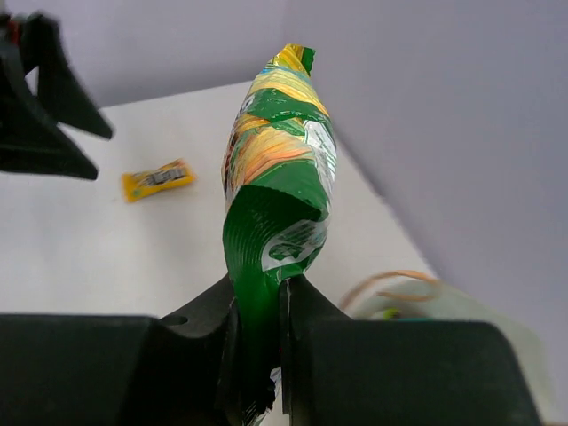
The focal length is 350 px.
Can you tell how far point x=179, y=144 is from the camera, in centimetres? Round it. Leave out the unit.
72
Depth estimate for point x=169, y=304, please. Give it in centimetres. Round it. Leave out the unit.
54
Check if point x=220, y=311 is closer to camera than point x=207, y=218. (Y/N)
Y
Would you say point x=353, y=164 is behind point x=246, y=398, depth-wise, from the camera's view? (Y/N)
Y
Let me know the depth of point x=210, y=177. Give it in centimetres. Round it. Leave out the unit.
69
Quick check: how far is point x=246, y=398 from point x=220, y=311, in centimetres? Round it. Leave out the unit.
4
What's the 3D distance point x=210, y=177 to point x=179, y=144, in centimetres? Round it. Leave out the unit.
11
